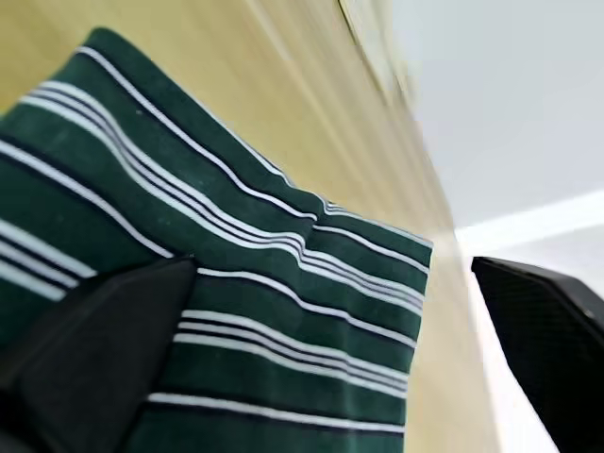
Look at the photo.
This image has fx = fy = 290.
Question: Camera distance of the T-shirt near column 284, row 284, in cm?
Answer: Approx. 11.1 cm.

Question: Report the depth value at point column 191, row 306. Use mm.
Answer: Approx. 83 mm.

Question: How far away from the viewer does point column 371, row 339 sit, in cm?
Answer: Approx. 14.1 cm.

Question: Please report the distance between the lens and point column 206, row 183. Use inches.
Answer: Approx. 3.9 in.

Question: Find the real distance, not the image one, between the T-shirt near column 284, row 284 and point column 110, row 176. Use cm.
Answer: Approx. 6.5 cm.

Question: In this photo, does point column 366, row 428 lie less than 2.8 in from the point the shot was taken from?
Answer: No.

